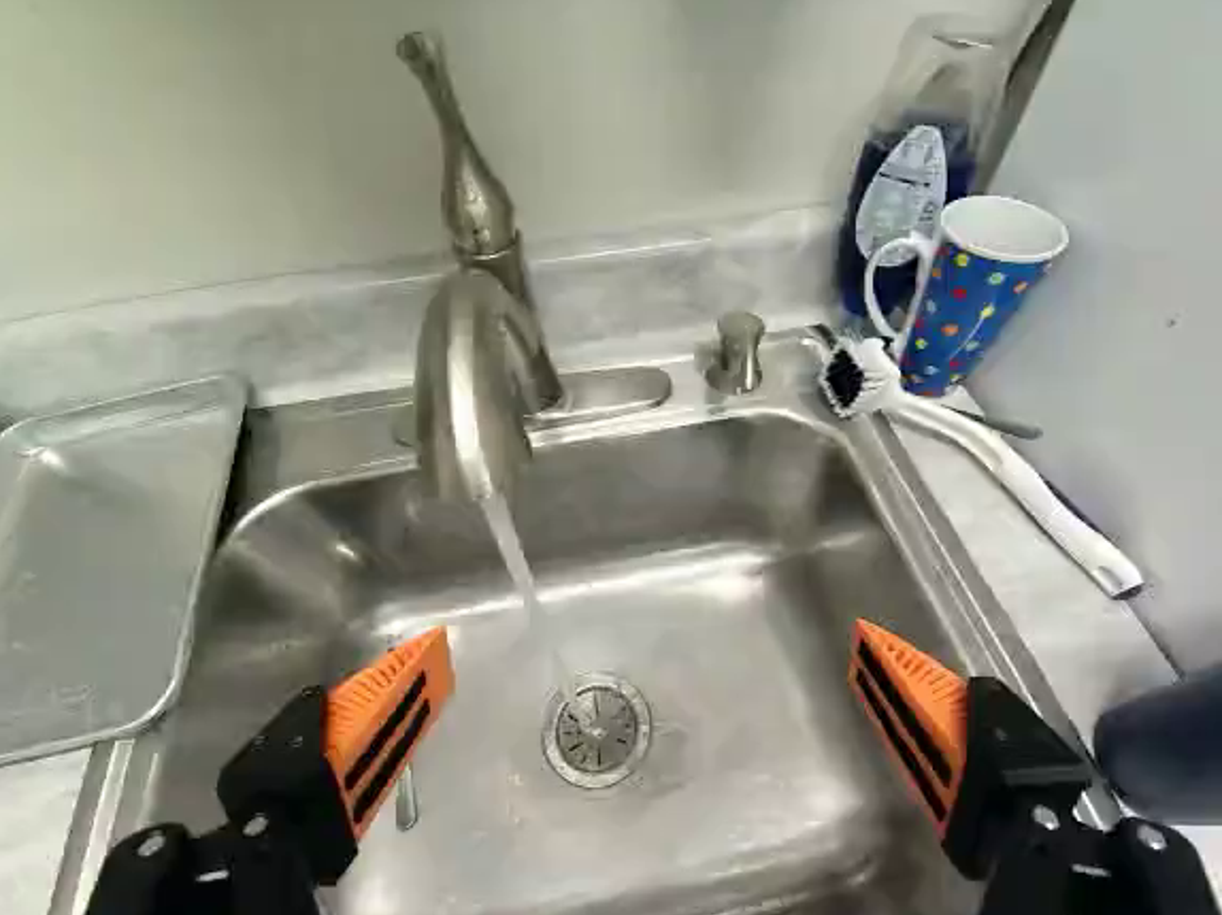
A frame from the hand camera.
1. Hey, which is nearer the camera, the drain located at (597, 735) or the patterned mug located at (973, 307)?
Comparing the drain located at (597, 735) and the patterned mug located at (973, 307), the smaller distance from the camera belongs to the patterned mug.
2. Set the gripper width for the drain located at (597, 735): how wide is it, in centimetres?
A gripper closing on the drain located at (597, 735) needs an opening of about 10.7 centimetres.
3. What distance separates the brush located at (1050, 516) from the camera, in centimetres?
The z-distance from the camera to the brush located at (1050, 516) is 38.1 centimetres.
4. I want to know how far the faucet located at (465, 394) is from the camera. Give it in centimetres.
In this image, the depth of the faucet located at (465, 394) is roughly 21.6 centimetres.
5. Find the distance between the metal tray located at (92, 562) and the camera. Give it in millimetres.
The metal tray located at (92, 562) sits 390 millimetres from the camera.
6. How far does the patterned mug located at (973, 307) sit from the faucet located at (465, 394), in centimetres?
As the crow flies, the faucet located at (465, 394) to the patterned mug located at (973, 307) is 38.5 centimetres.
